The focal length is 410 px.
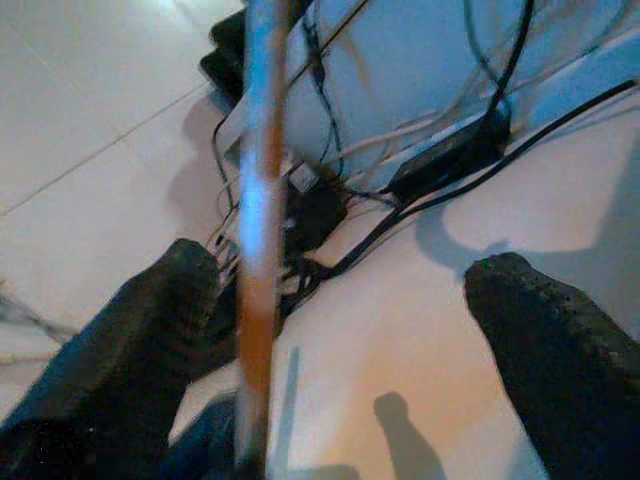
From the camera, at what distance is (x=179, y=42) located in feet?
2.466

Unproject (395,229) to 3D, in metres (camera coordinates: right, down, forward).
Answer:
(0.081, -0.007, 0.434)

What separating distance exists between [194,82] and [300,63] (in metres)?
0.348

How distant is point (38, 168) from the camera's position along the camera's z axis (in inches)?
25.19

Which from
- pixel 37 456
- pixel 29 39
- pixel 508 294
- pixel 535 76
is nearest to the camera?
pixel 37 456

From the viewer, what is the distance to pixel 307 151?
2.050 feet

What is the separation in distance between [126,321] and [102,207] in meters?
0.690

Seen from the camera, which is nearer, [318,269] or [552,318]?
[552,318]

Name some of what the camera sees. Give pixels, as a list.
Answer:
- chopsticks (262, 199)

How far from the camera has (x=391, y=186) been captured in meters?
0.480

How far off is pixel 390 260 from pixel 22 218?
1.907ft

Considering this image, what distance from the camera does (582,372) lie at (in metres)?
0.064

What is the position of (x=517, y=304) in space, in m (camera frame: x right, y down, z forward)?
(0.040, 0.014, 0.082)

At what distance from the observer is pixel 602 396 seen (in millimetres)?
61

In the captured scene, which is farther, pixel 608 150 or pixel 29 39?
pixel 29 39

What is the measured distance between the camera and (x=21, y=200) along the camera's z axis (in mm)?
628

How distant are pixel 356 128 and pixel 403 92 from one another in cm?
9.4

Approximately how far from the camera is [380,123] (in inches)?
19.60
